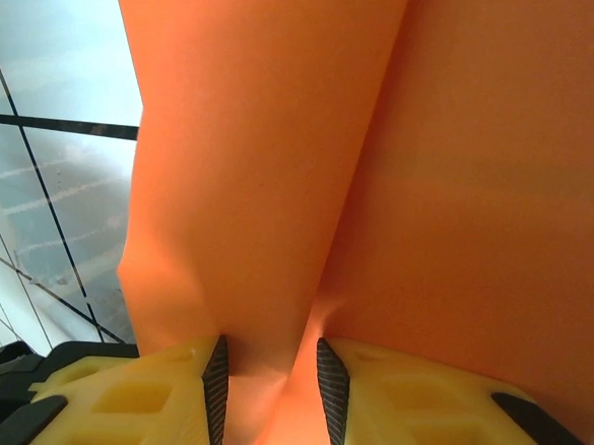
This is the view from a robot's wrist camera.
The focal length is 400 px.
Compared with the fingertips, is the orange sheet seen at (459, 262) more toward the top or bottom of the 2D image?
The orange sheet seen at (459, 262) is closer to the top edge than the fingertips.
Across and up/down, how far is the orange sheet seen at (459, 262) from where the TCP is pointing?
I'd say 1.1 inches to the right and 1.4 inches up.
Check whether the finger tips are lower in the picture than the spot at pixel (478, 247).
Yes.
